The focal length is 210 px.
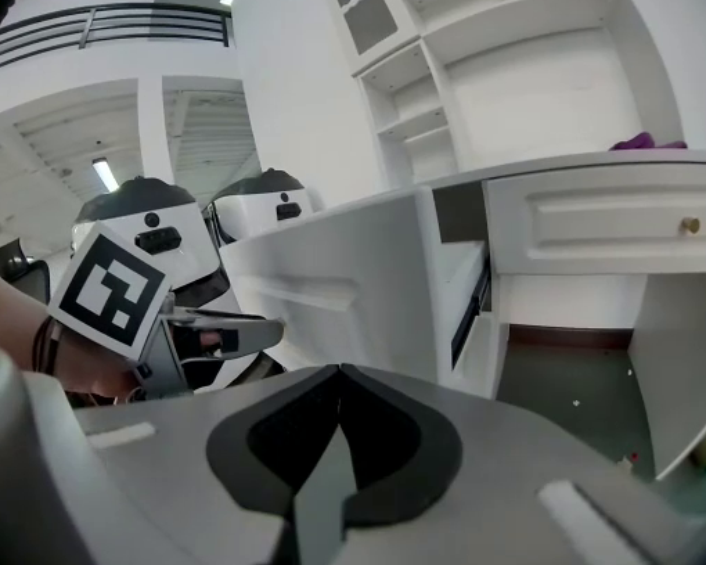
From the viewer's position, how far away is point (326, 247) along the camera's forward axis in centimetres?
14.7

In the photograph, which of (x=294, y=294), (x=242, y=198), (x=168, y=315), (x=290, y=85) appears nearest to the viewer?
(x=168, y=315)

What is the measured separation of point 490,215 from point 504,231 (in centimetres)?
3.1

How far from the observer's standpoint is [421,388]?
87 millimetres

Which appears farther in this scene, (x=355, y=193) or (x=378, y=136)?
(x=355, y=193)

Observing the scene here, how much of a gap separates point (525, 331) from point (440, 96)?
100.3 centimetres

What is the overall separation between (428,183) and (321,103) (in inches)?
44.57

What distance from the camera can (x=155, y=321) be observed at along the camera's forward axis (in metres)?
0.100

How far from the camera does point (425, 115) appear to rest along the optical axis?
536mm

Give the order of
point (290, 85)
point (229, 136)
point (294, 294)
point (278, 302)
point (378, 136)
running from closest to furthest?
point (294, 294)
point (278, 302)
point (378, 136)
point (290, 85)
point (229, 136)

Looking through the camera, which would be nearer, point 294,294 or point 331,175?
point 294,294

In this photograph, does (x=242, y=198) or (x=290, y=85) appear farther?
(x=290, y=85)

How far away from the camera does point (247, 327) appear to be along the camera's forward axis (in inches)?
6.75

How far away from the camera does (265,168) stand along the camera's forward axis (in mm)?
1584

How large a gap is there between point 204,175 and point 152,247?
4.542 metres

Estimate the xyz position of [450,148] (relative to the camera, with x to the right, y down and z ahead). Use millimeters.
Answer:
(405, -538, 711)

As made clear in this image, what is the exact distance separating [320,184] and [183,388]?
1328mm

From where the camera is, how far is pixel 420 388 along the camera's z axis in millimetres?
87

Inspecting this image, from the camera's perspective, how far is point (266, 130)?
138.2cm

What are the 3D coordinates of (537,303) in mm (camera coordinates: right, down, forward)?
(781, 106, 726)

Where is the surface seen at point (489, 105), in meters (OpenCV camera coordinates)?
(0.515, -0.639, 0.538)

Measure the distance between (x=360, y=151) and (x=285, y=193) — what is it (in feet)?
1.478

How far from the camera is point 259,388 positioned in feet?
0.270
